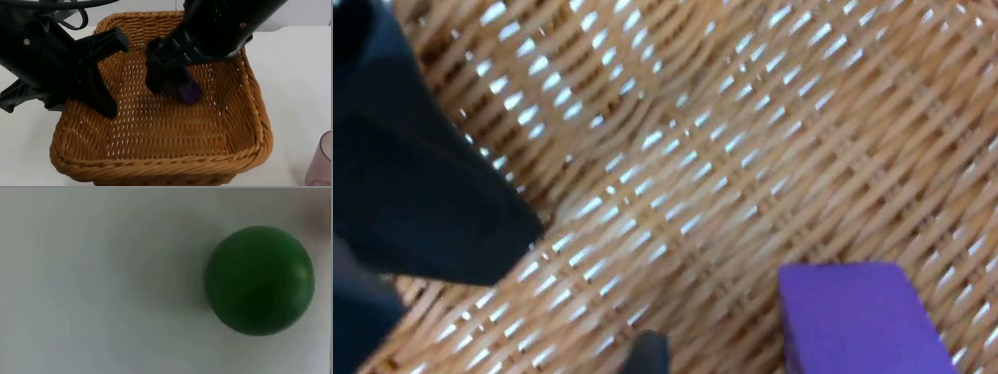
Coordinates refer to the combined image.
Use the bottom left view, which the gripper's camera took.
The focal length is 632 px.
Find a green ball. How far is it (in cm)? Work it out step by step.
Position in the image: (260, 280)
Opposite edges: (204, 281), (313, 281)
Apparent span = 313 - 204 = 109 px
Physical span ≈ 4.5 cm
Depth = focal length × physical span / apparent span = 632 × 4.5 / 109 = 26.1 cm
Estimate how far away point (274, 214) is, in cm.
29.2
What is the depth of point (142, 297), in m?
0.265
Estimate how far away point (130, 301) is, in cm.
26.2
